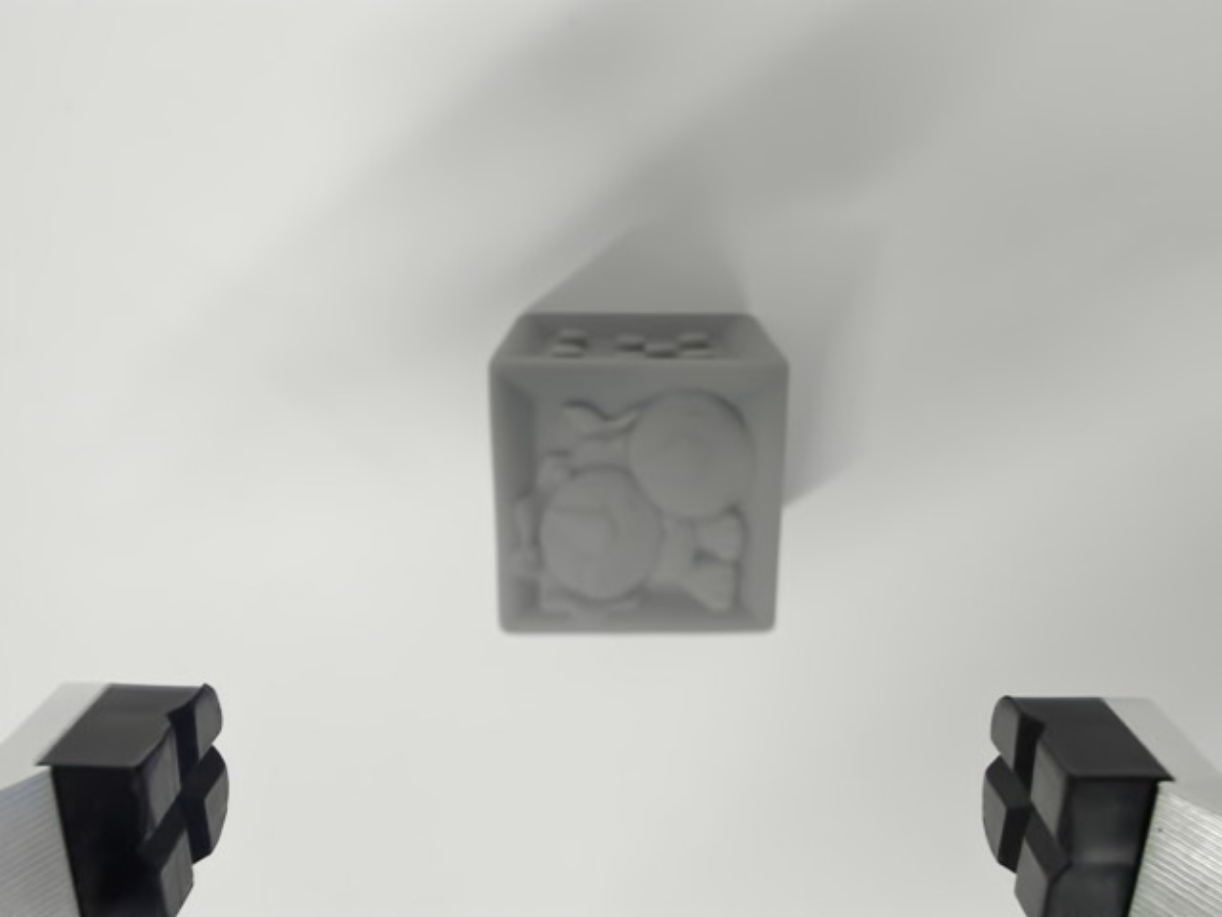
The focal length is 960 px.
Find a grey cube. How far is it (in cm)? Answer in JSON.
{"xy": [638, 425], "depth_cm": 17.7}
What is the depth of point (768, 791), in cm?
26.1
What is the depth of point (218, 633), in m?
0.247
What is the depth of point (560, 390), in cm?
17.4
